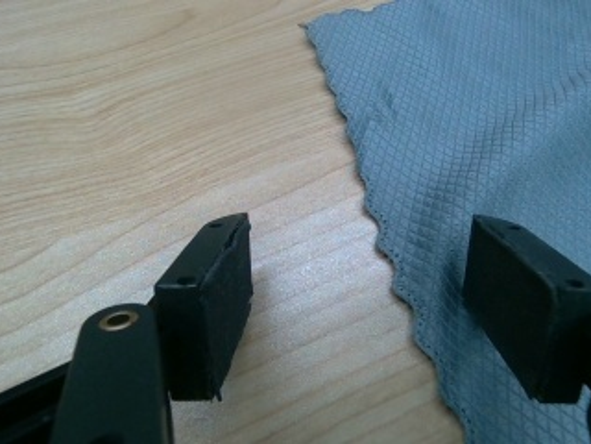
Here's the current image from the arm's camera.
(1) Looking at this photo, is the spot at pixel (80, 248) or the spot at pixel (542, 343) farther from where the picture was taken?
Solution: the spot at pixel (80, 248)
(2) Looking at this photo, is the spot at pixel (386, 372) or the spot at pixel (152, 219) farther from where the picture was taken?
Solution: the spot at pixel (152, 219)
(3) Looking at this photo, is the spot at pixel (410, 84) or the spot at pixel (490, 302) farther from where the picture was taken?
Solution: the spot at pixel (410, 84)
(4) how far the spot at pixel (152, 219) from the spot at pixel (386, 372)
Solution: 7.8 cm
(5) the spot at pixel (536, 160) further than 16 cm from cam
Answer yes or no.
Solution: no
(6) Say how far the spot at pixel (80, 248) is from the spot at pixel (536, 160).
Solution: 12.9 cm
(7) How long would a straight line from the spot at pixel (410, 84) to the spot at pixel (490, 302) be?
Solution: 8.6 cm
